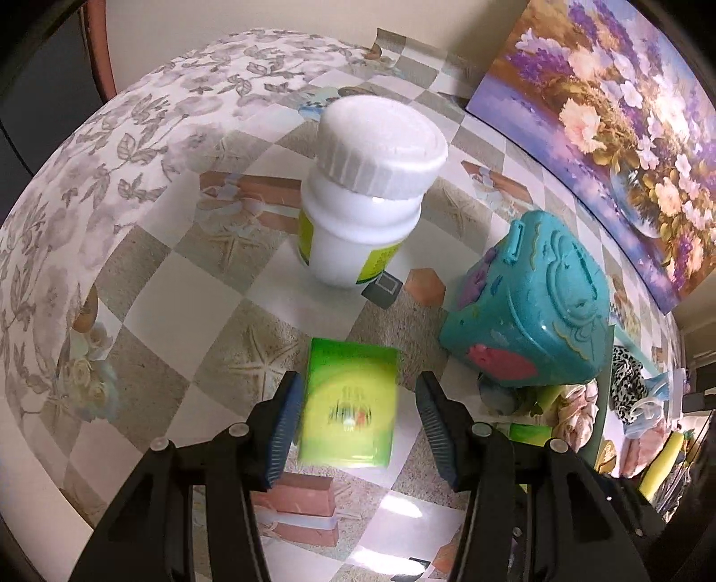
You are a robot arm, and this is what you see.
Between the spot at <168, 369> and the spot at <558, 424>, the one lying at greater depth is the spot at <558, 424>.
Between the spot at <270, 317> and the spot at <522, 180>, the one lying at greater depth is the spot at <522, 180>.
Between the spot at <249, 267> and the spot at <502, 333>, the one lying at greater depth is the spot at <249, 267>.
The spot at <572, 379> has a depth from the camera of 4.0 in.
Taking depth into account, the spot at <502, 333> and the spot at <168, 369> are 7.2 in apart.
